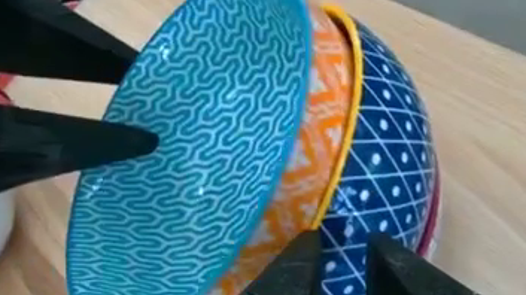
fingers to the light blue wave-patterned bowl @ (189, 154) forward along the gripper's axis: 91 millimetres
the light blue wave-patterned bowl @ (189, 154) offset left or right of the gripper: 54 millimetres to the left
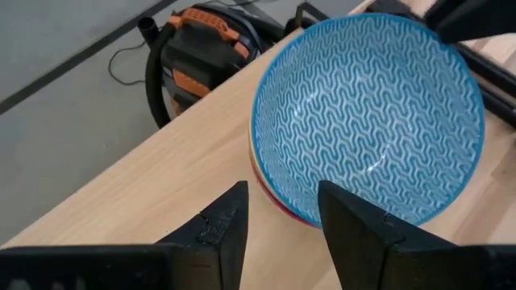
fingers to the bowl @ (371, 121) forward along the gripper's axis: 64 millimetres
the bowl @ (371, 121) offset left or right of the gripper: 60 millimetres to the right
